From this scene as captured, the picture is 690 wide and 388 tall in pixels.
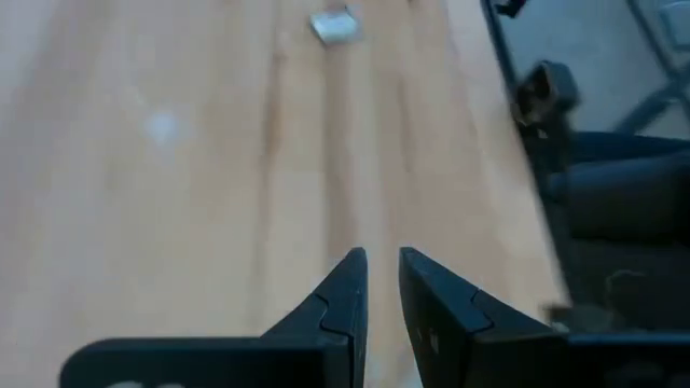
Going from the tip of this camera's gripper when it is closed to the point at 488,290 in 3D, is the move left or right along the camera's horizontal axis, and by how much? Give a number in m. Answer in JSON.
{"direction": "right", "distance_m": 0.093}

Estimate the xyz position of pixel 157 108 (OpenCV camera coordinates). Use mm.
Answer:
(-146, -69, 266)

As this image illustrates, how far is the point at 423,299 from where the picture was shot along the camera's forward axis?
8.1cm

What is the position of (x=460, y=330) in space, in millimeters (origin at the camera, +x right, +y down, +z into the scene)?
(20, 23, 61)

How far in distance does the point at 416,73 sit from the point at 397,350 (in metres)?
0.246

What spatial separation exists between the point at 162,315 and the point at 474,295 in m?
0.200

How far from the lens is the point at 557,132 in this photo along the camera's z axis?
0.293 meters

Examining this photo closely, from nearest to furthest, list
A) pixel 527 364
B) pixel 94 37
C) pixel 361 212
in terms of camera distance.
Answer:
pixel 527 364 → pixel 361 212 → pixel 94 37

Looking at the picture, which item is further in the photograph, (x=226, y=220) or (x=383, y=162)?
(x=383, y=162)

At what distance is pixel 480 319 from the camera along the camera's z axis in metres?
0.062

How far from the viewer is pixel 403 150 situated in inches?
11.47

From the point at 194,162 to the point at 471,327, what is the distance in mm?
239

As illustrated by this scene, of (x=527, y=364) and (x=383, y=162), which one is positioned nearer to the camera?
(x=527, y=364)

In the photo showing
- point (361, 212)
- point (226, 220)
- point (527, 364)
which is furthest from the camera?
point (361, 212)

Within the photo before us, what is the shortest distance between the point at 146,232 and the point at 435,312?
8.41 inches

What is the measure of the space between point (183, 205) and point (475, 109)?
264 mm

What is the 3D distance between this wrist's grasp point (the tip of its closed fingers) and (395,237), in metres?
0.150

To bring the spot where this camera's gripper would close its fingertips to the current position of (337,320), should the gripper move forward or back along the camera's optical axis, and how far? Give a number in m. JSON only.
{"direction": "back", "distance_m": 0.047}

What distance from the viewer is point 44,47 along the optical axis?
0.885 ft

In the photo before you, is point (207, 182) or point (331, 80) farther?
point (331, 80)

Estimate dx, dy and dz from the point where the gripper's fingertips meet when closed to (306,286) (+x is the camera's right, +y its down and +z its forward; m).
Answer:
(-0.037, 0.039, 0.121)

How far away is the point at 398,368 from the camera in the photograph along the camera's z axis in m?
0.220

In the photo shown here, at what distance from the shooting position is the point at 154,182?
241mm

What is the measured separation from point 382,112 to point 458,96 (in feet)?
0.272

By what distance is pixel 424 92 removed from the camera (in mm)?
325

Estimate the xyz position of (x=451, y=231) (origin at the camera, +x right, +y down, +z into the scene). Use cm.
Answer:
(7.9, 2.6, 26.8)

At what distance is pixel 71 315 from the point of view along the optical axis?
199 millimetres
